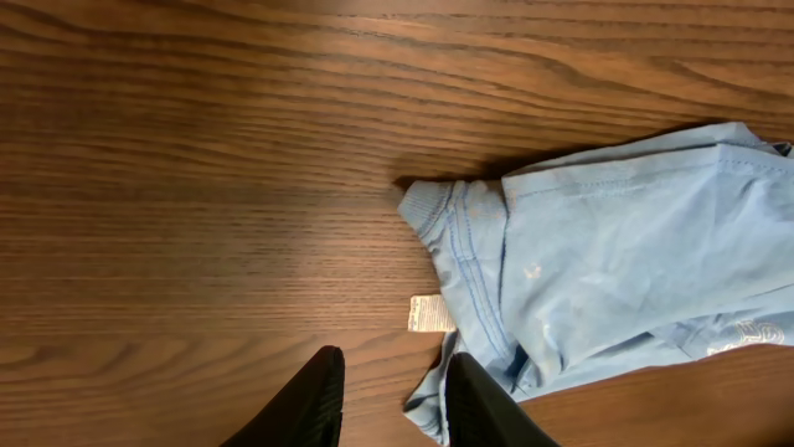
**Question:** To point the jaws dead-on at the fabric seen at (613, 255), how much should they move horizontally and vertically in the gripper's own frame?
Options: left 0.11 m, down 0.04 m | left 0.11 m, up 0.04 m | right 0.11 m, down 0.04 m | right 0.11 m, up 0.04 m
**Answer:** right 0.11 m, down 0.04 m

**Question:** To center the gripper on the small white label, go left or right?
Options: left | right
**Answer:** right

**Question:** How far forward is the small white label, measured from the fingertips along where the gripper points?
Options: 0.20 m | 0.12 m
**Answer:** 0.12 m

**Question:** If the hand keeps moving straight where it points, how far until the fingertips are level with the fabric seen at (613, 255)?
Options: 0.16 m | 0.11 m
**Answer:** 0.11 m

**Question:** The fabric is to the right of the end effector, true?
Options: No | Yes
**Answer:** Yes

